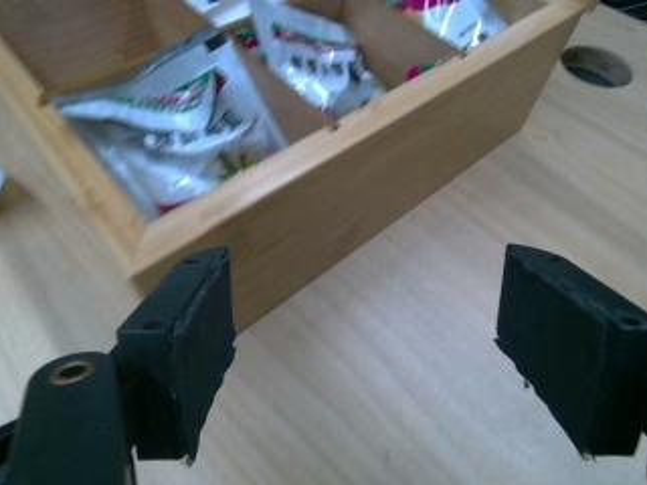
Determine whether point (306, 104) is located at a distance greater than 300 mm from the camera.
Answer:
no
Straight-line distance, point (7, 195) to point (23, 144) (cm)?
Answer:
3.6 cm
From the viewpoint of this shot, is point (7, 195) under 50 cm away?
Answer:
yes
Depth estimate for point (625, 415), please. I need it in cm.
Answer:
6.9 cm
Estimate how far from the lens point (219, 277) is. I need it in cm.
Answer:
8.7 cm
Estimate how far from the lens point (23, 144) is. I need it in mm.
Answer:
240 mm
